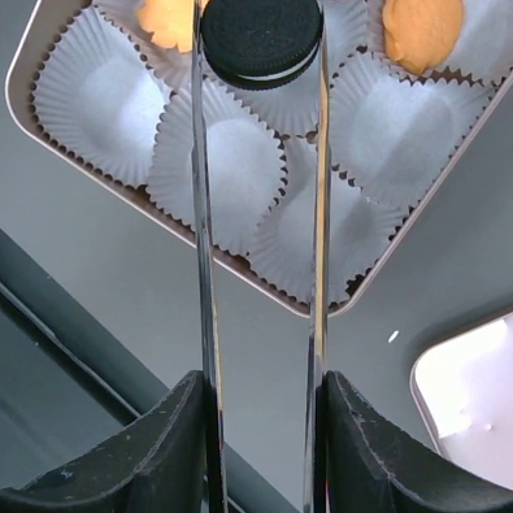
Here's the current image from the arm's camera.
1. Splitting the picture with one vertical line so the orange cookie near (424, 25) and the white paper cup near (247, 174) land on different sides, which side gets the white paper cup: right or left?
a. right b. left
b.
2. From the viewpoint of someone standing in front of the camera but facing toward the lens, on which side, right or left, does the white paper cup sit relative to the orange cookie?
a. right b. left
a.
3. In standard image coordinates, where y grows downward, which of the white paper cup or the orange cookie has the smaller y value?
a. the orange cookie b. the white paper cup
a.
4. Suppose the image is rotated 180 degrees. Which of the white paper cup or the orange cookie would end up nearer the bottom edge?
a. the orange cookie b. the white paper cup
a.
